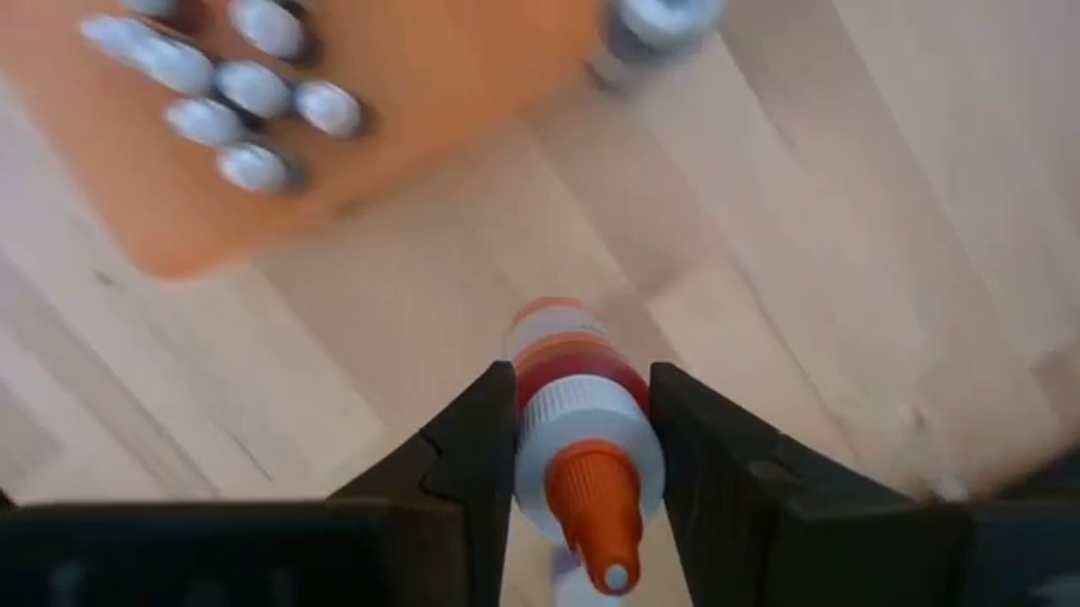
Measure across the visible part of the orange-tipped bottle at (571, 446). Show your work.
Actual size ≈ 2.3 cm
Opposite edges: (518, 449), (656, 443)
Size in the image = √((656 − 518)² + (449 − 443)²) = 138 px
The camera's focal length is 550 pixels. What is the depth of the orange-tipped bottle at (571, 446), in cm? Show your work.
Distance = focal length × actual size ÷ size in the image = 550 × 2.3 ÷ 138 = 9.2 cm
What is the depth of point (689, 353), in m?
0.269
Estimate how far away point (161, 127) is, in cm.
24.5
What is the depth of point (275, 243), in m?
0.256
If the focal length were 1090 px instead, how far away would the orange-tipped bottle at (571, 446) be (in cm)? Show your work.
Distance = focal length × actual size ÷ size in the image = 1090 × 2.3 ÷ 138 = 18.2 cm
